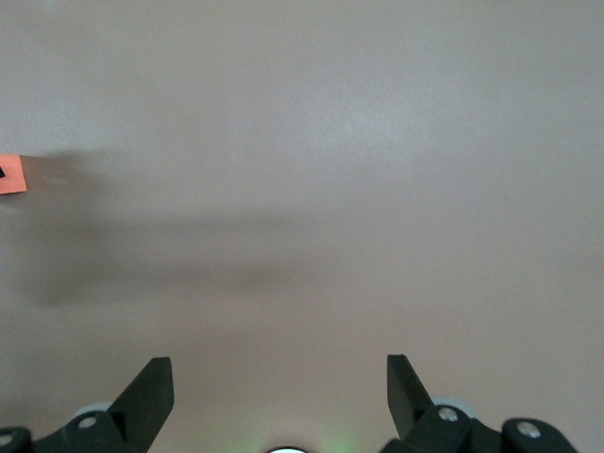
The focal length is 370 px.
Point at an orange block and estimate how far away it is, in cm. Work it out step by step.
Position in the image: (13, 181)
Endpoints: (13, 155), (13, 192)
Span in the image = 192 - 155 = 37 px
True span: about 6.4 cm
Distance from the camera = focal length * true span / span in the image = 370 * 6.4 / 37 = 64.0 cm
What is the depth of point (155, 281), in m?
0.659
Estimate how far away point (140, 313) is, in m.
0.670
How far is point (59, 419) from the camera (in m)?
0.713
